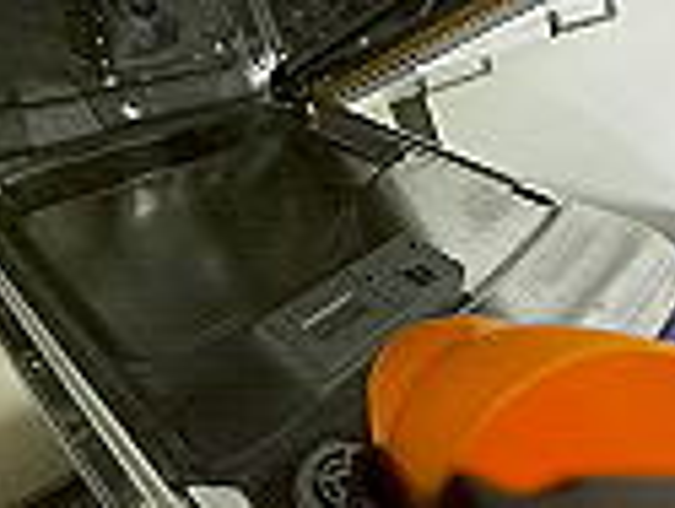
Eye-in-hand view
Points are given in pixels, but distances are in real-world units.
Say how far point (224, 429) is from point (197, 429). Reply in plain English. It comes to 17 mm.
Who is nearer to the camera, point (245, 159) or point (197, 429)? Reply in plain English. Point (197, 429), it seems.
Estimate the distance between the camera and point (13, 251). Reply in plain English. Its depth is about 432 mm.
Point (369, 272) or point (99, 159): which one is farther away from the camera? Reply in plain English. The more distant is point (99, 159).
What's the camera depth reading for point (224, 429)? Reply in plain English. Depth: 313 mm.
